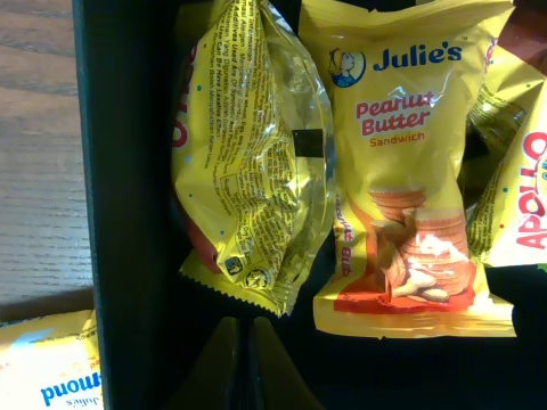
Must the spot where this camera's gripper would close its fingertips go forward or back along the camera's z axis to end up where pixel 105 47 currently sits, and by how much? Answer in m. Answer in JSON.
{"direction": "back", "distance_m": 0.019}

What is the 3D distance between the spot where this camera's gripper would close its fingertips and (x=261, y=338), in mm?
19

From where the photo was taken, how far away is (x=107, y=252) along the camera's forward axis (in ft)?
0.264

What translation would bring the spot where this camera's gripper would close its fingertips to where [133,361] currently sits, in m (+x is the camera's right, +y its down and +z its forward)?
(-0.029, 0.009, 0.003)

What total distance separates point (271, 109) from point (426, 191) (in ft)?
0.168

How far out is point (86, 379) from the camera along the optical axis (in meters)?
0.138

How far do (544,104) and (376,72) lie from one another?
4.7 centimetres

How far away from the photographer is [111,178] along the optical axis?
82 millimetres

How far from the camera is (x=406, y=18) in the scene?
112 mm

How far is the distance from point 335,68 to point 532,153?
6.3 centimetres

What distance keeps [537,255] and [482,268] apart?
0.075 feet

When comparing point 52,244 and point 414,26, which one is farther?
point 52,244

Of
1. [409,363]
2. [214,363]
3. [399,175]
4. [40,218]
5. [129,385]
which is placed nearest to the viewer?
[214,363]

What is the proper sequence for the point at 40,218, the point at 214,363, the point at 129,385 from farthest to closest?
the point at 40,218 → the point at 129,385 → the point at 214,363

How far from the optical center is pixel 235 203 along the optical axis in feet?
0.384

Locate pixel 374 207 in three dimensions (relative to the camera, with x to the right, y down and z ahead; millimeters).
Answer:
(32, 1, 121)

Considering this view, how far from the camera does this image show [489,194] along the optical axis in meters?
0.124

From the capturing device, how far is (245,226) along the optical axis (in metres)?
0.119

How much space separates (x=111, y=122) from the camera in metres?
0.080

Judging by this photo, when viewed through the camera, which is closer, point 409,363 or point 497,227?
point 497,227

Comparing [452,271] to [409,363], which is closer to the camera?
[452,271]

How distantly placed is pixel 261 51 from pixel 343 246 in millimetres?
75

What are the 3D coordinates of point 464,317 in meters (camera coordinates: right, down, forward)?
(0.062, 0.037, 0.126)

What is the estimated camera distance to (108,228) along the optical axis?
0.081 meters

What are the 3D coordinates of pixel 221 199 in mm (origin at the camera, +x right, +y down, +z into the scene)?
(-17, -2, 116)

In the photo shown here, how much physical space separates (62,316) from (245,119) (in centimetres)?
11.2

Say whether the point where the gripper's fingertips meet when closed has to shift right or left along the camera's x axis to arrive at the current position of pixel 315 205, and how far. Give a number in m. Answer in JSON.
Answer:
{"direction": "right", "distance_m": 0.023}
